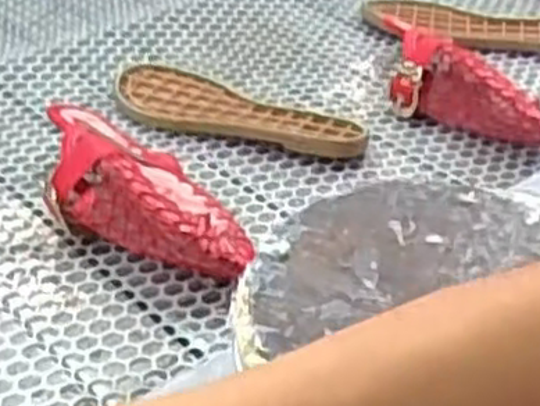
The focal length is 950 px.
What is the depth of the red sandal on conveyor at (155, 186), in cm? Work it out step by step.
Edge pixels: (58, 152), (252, 260)
Physical size ~ 14.9 cm
Apparent size = sqrt((252 - 58)**2 + (260 - 152)**2) = 222 px
Depth = focal length * physical size / apparent size = 950 * 14.9 / 222 = 63.8 cm
